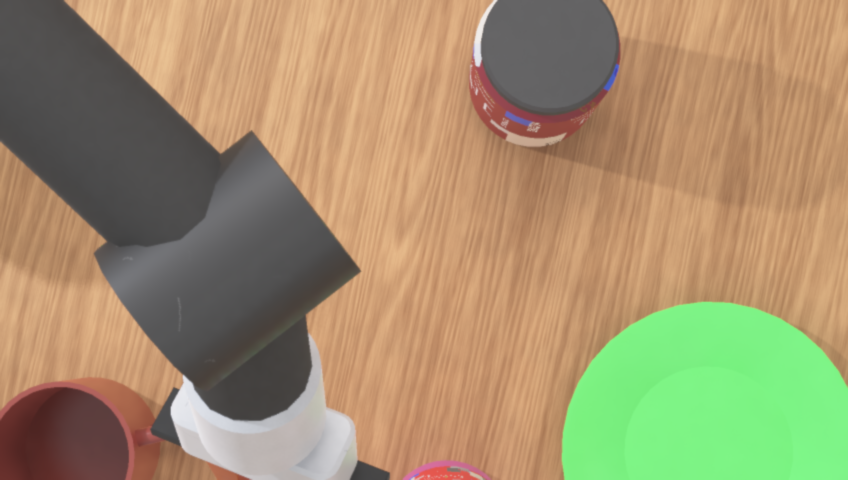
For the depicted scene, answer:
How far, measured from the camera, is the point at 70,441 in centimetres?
89.9

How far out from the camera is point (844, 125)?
91.5cm

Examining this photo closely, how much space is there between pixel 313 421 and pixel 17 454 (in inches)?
17.27

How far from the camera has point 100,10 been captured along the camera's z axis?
0.920 m

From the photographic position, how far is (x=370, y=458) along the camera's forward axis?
90.2cm

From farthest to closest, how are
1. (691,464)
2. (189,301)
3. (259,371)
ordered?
1. (691,464)
2. (259,371)
3. (189,301)

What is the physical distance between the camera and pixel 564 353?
35.67 inches

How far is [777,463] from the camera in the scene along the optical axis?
2.945 ft

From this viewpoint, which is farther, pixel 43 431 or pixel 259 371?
pixel 43 431

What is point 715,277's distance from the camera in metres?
0.909

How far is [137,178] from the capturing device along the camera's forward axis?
0.399 metres

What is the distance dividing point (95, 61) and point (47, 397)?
53.5 cm

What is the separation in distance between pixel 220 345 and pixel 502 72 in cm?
40.9

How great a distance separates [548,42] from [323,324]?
0.237 m

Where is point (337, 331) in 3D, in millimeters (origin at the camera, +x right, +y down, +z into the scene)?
(-54, 57, 907)

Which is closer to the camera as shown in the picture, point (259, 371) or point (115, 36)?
point (259, 371)

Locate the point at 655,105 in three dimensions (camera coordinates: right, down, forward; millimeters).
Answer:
(145, -84, 916)

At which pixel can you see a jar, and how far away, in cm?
[542,67], 78.8 cm
